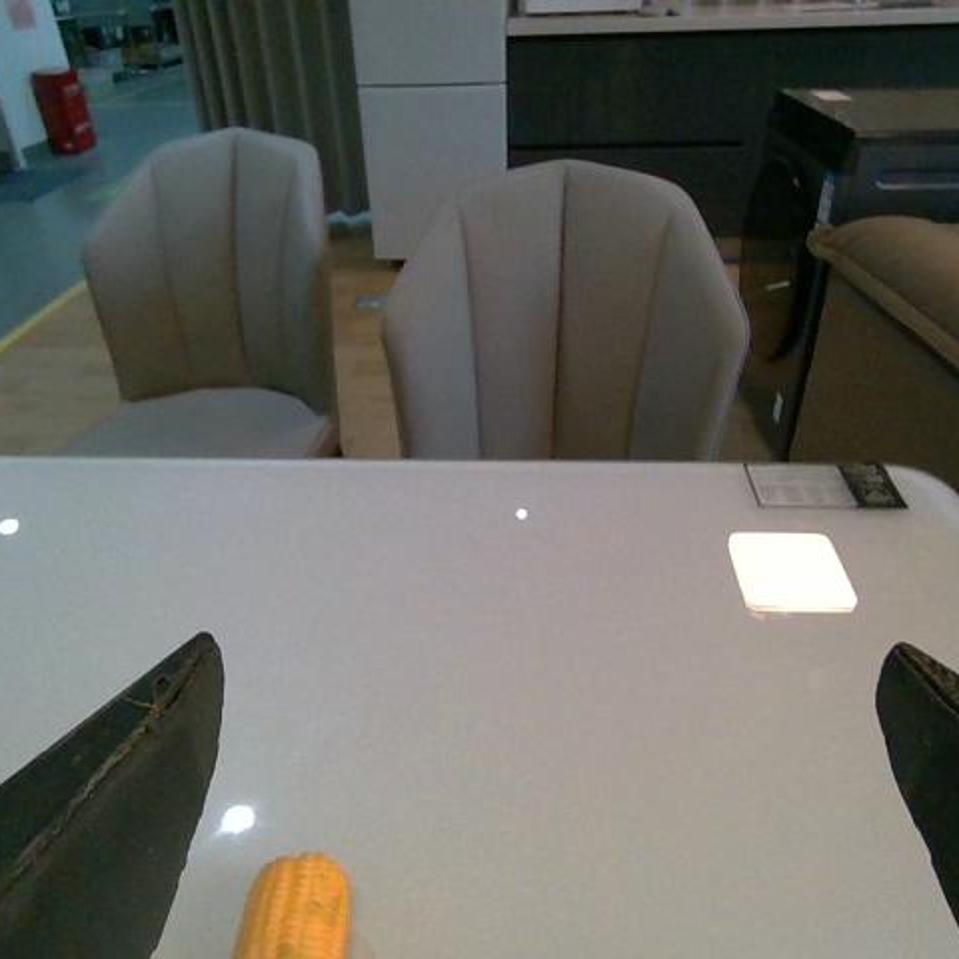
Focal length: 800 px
sideways alignment to the corn: 95 millimetres to the left.
EE-frame vertical error the corn: 274 millimetres down.
TCP to the corn along tool axis: 138 millimetres.
